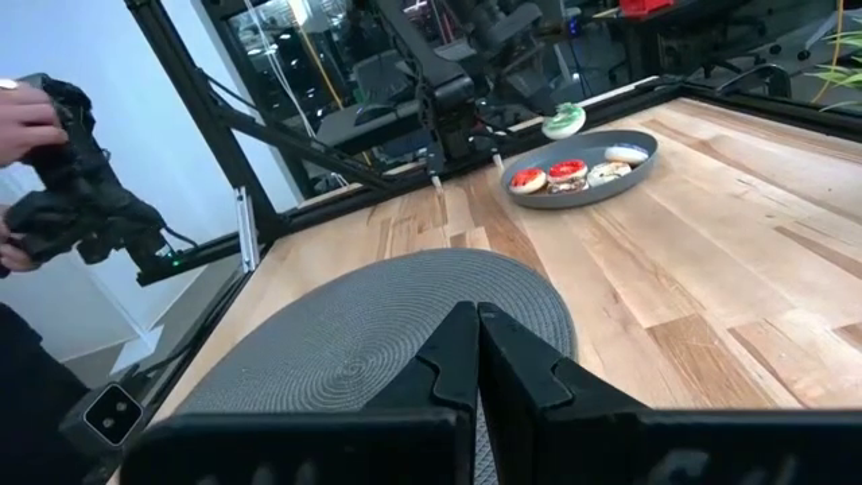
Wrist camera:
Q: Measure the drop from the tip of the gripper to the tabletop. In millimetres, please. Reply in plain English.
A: The drop is 160 mm.
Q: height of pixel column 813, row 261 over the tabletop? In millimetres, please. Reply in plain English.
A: Its height is 0 mm.
